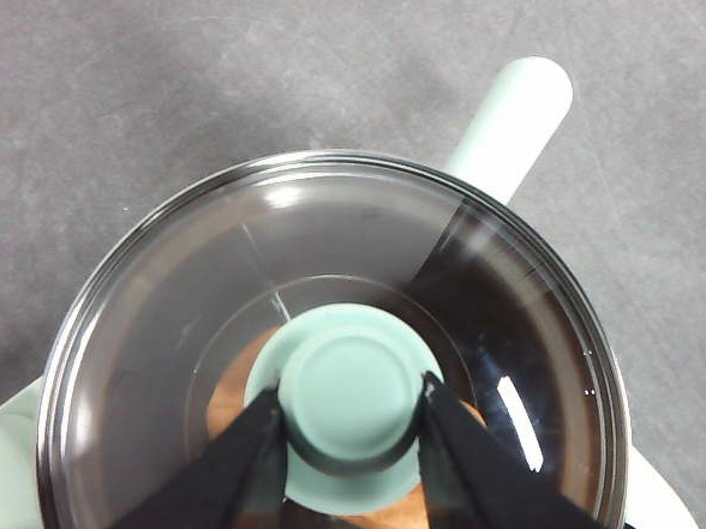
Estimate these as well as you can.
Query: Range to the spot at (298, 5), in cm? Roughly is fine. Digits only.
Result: 36
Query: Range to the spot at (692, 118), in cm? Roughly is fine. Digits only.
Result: 35
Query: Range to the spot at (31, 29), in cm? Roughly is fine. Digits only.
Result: 34
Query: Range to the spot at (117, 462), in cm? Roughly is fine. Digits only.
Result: 16
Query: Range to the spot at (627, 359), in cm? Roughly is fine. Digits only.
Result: 31
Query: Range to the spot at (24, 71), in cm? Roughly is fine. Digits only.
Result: 34
